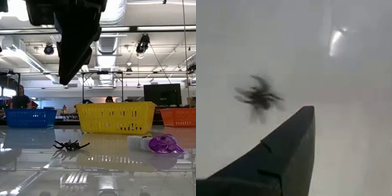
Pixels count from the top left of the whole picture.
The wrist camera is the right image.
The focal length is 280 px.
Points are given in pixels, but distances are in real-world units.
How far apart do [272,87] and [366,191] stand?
0.100 m

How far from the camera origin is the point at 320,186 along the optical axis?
0.205 meters

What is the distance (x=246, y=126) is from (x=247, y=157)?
0.471 feet

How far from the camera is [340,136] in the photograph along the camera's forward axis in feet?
0.638

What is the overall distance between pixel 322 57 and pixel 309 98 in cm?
3.0

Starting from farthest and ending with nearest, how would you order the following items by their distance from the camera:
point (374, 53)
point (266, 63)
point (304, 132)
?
point (266, 63)
point (374, 53)
point (304, 132)

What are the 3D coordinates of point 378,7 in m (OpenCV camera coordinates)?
(0.055, -0.059, 0.171)

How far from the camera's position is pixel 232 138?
0.712 ft

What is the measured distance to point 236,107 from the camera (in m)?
0.212

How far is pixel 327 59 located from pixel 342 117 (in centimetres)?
4.2

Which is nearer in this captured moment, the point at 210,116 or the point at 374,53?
the point at 374,53

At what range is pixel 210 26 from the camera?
0.206 metres

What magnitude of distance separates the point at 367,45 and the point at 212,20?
11.1cm

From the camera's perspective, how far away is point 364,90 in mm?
184

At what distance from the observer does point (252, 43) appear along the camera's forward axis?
0.653ft

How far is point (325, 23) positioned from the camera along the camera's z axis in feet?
0.599

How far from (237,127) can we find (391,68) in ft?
0.390

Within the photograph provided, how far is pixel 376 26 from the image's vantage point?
17.4cm

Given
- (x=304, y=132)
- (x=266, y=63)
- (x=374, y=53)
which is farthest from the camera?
(x=266, y=63)

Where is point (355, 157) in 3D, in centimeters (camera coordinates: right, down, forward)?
(4.4, 4.2, 19.4)

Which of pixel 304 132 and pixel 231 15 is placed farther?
pixel 231 15

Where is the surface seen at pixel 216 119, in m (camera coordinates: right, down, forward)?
(-0.056, 0.015, 0.218)

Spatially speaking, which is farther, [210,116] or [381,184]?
[210,116]
